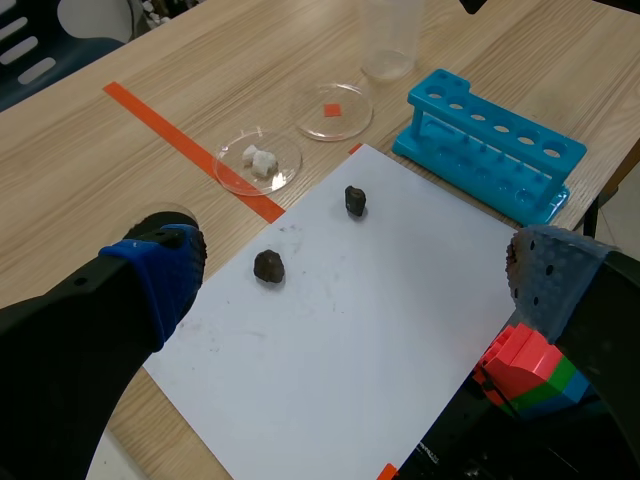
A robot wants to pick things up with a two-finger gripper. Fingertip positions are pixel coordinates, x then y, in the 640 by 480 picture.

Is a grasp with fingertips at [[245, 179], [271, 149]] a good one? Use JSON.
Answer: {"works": true}

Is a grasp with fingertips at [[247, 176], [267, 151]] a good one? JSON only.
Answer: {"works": true}

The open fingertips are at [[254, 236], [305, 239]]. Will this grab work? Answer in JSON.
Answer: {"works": false, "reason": "misses"}

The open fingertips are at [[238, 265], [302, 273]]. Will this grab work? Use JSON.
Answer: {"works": true}

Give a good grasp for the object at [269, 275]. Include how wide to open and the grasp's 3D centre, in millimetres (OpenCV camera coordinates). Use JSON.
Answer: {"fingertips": [[243, 279], [294, 261]], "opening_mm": 46, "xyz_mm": [-46, 20, 339]}

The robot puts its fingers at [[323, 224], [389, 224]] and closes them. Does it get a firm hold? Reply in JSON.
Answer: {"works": false, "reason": "misses"}

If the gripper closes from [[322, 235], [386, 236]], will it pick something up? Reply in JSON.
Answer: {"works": false, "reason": "misses"}

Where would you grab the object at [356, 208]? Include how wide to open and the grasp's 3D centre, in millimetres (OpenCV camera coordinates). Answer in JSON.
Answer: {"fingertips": [[333, 205], [376, 206]], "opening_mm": 40, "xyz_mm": [29, -39, 370]}

